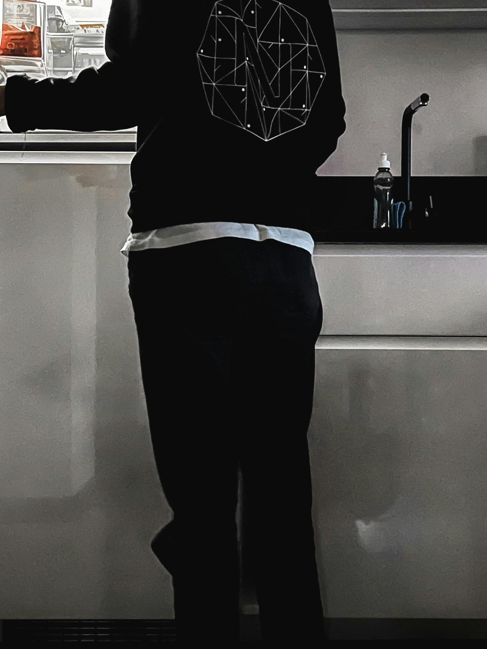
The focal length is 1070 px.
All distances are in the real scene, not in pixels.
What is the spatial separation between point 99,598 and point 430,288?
33.3 inches

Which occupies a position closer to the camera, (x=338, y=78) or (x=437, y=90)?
(x=338, y=78)

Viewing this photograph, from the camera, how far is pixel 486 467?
2040mm

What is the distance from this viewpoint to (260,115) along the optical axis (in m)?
1.46

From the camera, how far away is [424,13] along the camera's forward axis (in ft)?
8.43

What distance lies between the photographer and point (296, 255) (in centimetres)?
154

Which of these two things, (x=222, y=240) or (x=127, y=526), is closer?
(x=222, y=240)

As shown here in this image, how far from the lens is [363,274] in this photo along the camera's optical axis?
2027 millimetres

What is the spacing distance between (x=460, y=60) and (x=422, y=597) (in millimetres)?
1385

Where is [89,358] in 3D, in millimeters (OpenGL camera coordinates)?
(-289, -60, -2040)

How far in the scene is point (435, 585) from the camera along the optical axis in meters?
2.05

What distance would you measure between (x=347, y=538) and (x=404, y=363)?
1.11 feet

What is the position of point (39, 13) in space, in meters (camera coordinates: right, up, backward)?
(-0.42, 0.64, -2.16)

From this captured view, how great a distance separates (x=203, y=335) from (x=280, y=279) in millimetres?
134

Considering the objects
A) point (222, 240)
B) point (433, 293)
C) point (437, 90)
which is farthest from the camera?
point (437, 90)

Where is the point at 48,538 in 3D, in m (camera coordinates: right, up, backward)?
(-0.36, -0.39, -2.06)

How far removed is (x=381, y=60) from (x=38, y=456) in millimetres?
1367

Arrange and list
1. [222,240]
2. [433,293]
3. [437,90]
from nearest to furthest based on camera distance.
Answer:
[222,240], [433,293], [437,90]

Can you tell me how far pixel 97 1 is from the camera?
230 cm

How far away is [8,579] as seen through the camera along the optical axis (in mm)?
2064

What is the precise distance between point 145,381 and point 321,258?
584 mm

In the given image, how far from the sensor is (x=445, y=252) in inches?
79.6

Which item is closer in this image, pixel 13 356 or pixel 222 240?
pixel 222 240
